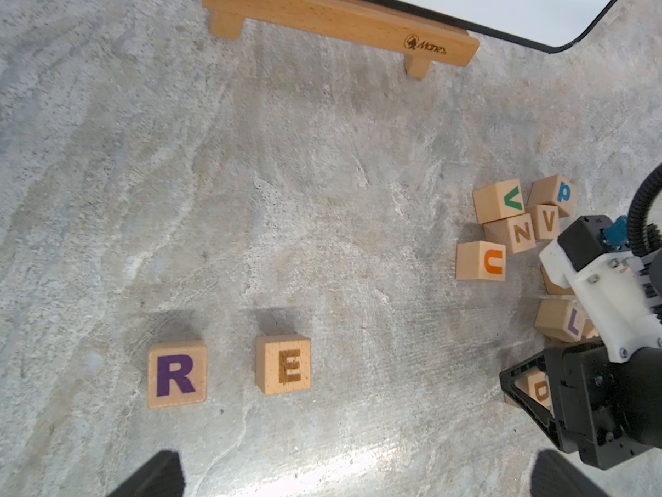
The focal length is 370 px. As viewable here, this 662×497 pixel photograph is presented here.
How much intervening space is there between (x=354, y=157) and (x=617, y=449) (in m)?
0.255

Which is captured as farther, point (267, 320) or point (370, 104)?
point (370, 104)

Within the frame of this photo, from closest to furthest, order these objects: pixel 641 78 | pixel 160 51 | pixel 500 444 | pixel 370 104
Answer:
pixel 160 51 → pixel 370 104 → pixel 500 444 → pixel 641 78

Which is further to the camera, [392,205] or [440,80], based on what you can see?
[440,80]

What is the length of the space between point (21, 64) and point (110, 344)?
6.09 inches

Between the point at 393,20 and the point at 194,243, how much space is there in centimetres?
18.9

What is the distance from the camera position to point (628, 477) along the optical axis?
384mm

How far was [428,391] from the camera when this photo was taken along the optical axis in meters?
0.298

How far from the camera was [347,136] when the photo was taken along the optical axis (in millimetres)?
291

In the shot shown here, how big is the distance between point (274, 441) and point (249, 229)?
136mm

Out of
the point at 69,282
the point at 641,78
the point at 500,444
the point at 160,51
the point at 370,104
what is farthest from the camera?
the point at 641,78

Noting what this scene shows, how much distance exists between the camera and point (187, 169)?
24.7cm

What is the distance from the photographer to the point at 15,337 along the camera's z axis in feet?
0.683

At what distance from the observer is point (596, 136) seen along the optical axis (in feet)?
1.349

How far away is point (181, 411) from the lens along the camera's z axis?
0.763ft

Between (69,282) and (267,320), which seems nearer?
(69,282)

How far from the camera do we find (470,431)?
1.019 ft

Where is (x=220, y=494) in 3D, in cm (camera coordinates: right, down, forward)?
(-6.9, 14.6, 23.6)

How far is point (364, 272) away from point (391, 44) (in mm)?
154

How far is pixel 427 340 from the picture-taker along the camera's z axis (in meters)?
0.302

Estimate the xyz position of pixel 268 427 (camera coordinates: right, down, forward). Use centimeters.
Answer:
(-4.1, 11.3, 25.0)

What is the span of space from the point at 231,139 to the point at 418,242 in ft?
0.537

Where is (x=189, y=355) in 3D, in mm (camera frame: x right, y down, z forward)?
(-78, 56, 210)
